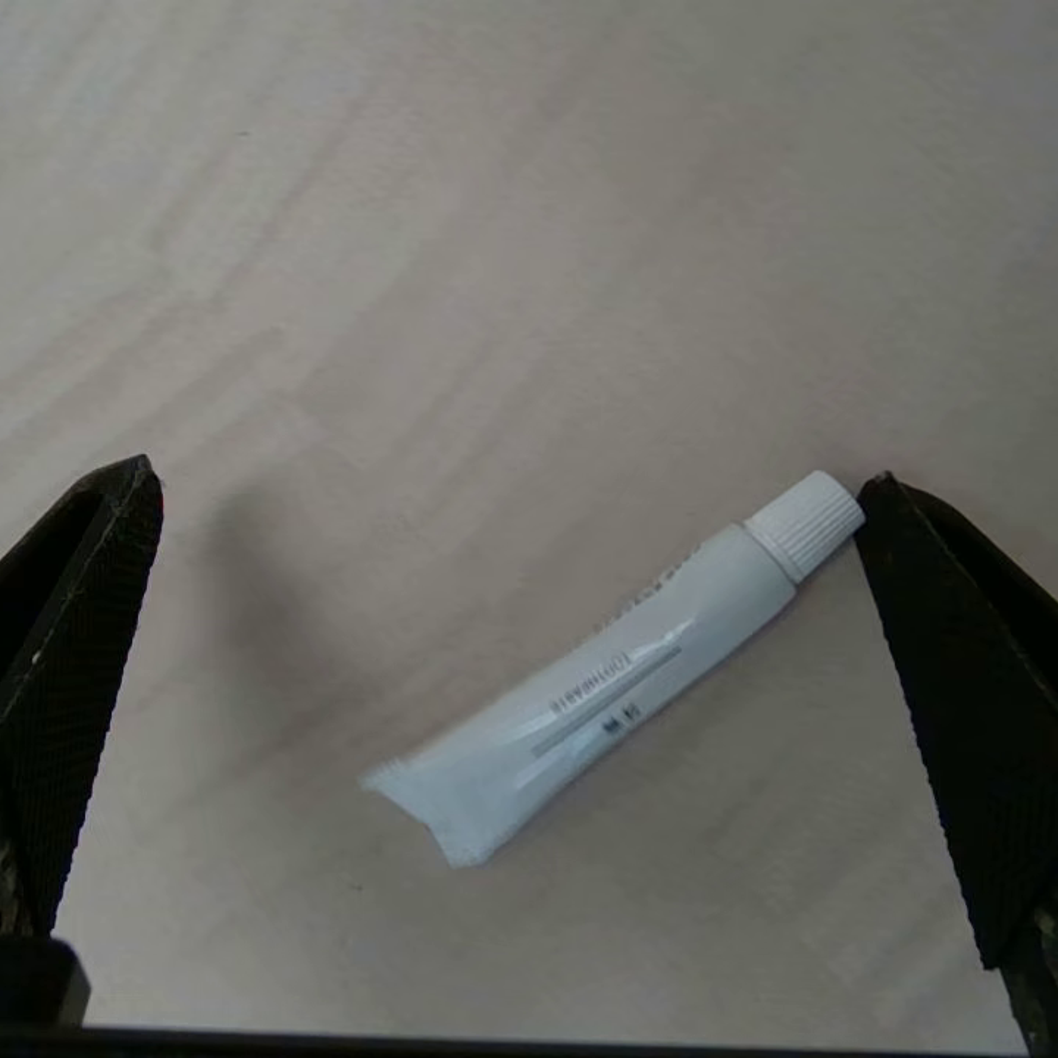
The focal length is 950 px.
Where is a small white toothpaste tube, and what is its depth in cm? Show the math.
Location: (600, 685)
Endpoints: (420, 821), (863, 515)
Apparent size = √((863 − 420)² + (821 − 515)²) = 538 px
Actual size ≈ 6.6 cm
Depth = focal length × actual size / apparent size = 950 × 6.6 / 538 = 11.7 cm
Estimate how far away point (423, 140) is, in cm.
12.7
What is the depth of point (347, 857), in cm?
12.5
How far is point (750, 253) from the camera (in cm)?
11.7
